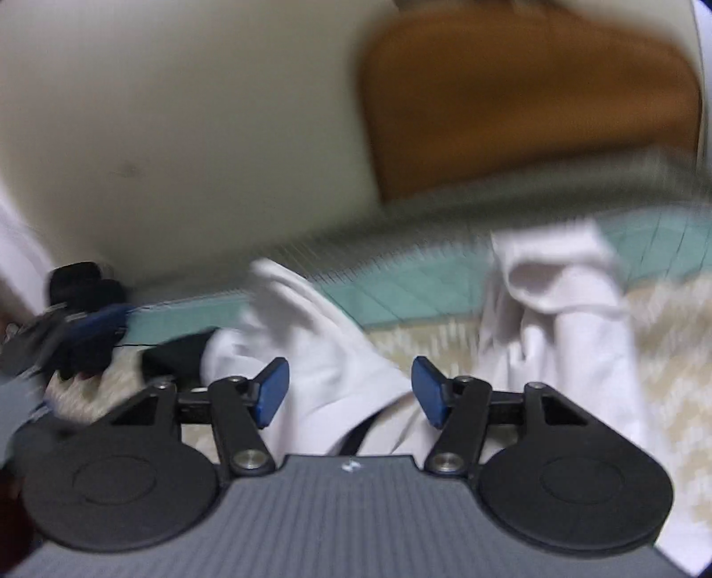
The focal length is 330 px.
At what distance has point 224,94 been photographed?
0.29m

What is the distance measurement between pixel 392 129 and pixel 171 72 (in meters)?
0.26

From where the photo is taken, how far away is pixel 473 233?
31.0 centimetres

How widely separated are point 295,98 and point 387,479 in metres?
0.34

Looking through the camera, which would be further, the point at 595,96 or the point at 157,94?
the point at 157,94

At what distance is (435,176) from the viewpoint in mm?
310

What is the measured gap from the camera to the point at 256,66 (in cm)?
26.6

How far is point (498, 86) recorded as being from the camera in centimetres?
22.7

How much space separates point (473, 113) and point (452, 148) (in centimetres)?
4.1

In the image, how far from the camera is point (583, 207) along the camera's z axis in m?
0.24

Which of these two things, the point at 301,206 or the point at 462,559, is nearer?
the point at 462,559

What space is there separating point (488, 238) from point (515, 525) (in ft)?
0.96

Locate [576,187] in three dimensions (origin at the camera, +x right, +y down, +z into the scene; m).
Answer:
(0.203, -0.099, 0.246)

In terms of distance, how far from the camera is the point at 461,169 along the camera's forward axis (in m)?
0.30

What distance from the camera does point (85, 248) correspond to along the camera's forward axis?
1.672 ft

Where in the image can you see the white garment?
(321, 337)

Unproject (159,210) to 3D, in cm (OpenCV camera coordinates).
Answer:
(-29.9, -12.7, 42.3)

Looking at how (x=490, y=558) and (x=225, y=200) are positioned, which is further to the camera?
(x=225, y=200)
